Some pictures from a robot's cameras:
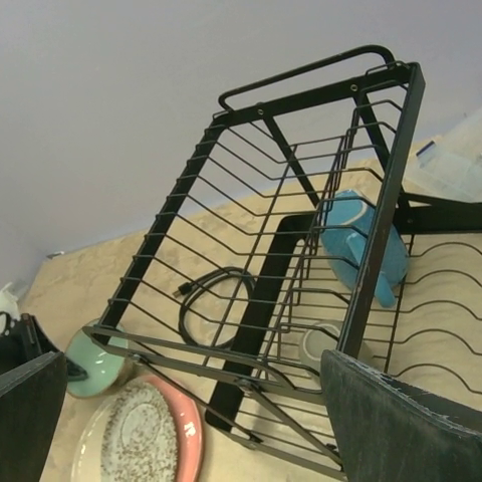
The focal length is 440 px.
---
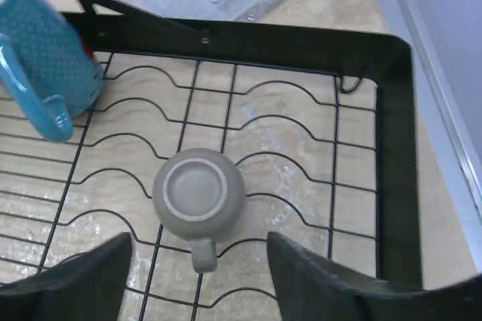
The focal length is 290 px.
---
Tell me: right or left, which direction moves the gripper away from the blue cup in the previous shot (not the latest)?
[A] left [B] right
A
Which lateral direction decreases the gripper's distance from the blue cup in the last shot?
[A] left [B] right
A
